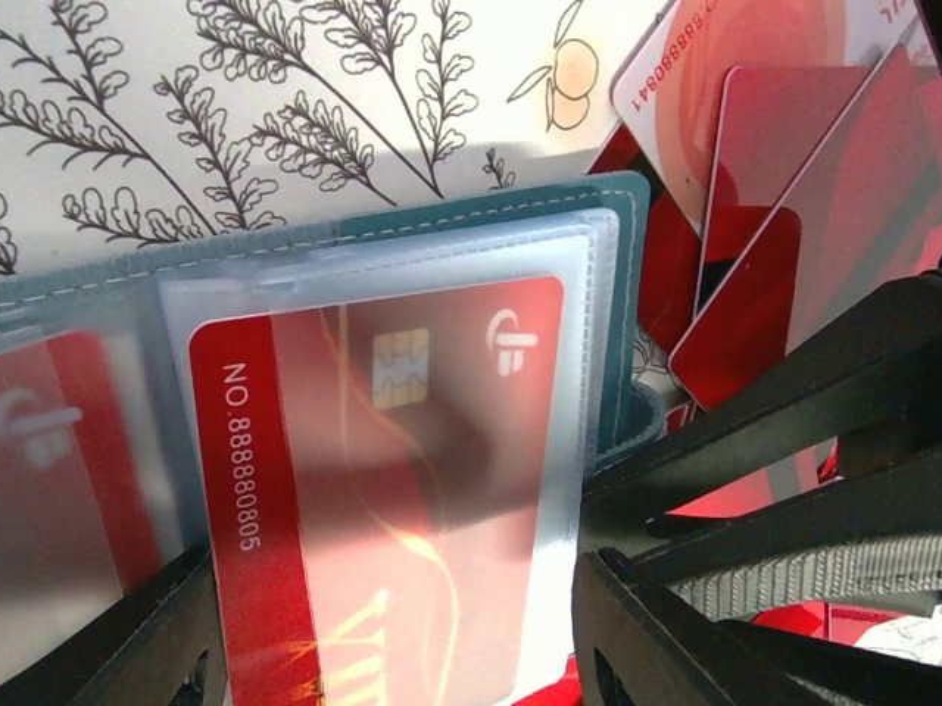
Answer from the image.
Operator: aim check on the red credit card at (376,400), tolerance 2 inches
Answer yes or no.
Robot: Yes.
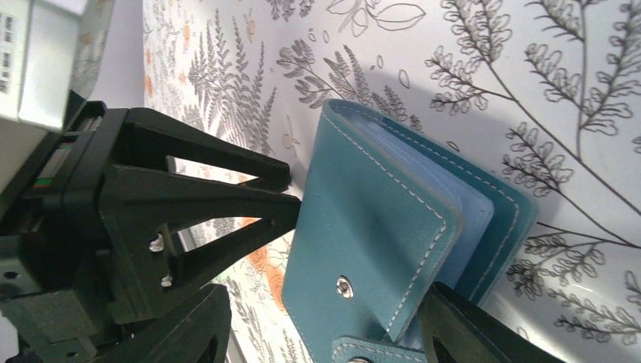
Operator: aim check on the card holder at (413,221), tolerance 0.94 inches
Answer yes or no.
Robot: No.
